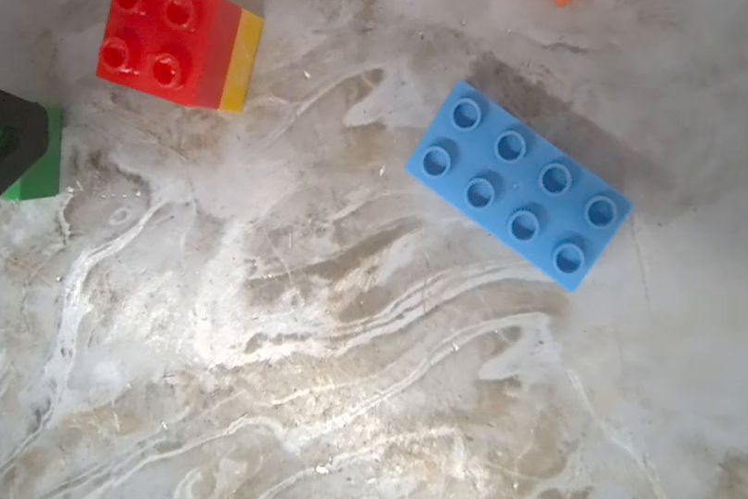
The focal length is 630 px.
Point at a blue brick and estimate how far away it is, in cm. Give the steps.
Location: (555, 213)
Opposite edges: (432, 124), (604, 249)
Apparent size = √((604 − 432)² + (249 − 124)²) = 213 px
Actual size ≈ 6.3 cm
Distance from the camera = focal length × actual size / apparent size = 630 × 6.3 / 213 = 18.6 cm
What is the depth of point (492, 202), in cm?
18.9
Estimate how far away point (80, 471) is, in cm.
24.1
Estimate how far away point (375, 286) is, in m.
0.219
